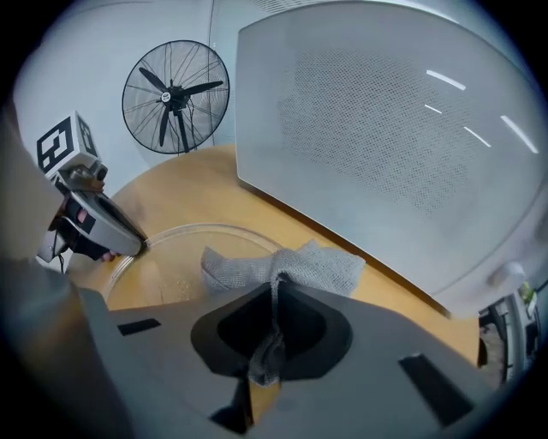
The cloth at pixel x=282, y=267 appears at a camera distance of 4 in.
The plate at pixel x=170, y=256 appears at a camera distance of 5 in.
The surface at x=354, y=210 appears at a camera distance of 5 in.
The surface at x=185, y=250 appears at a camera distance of 5 in.
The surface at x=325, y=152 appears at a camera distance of 4 in.
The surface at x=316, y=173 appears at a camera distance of 5 in.
